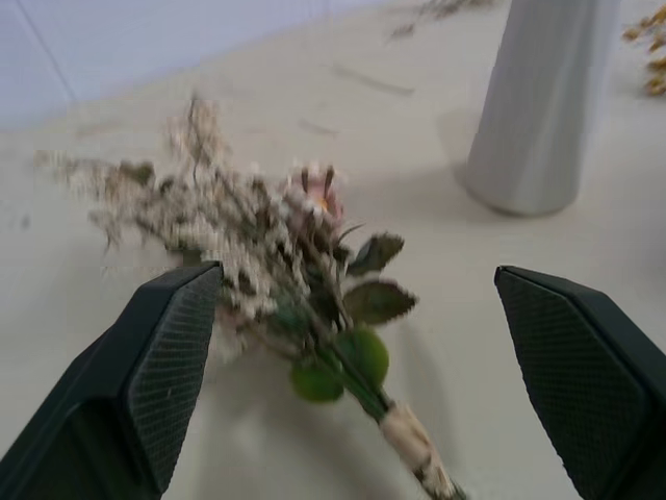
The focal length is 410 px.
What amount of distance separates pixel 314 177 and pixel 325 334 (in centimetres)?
8.4

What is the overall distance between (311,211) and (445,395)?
0.11 m

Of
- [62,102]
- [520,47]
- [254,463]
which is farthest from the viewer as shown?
[62,102]

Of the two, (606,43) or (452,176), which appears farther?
(452,176)

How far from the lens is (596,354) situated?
0.216 feet

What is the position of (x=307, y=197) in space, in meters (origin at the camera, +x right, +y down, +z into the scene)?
(-0.013, -0.027, 0.201)

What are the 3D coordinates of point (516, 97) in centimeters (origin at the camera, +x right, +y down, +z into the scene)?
(11.0, -9.4, 24.5)

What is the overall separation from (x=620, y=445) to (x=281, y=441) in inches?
5.98

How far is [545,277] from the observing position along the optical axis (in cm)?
8.9

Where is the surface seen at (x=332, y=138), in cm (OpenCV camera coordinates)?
(-0.1, -11.3, 40.3)

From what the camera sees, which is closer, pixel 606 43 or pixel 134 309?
pixel 134 309

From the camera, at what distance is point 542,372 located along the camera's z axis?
0.267 ft

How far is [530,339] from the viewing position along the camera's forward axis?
0.286ft

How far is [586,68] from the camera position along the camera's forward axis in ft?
0.70

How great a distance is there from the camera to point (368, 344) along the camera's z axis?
181mm

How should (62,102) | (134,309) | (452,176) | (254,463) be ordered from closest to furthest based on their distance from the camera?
(134,309), (254,463), (452,176), (62,102)

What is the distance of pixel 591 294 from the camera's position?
0.08 metres

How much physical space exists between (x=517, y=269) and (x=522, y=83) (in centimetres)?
18.5

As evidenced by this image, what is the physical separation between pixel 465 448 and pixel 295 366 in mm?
82

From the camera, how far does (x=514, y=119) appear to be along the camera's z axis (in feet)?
0.83

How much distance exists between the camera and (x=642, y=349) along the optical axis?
6.3 centimetres

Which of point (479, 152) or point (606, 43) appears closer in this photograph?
point (606, 43)

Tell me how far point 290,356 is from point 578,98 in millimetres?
208
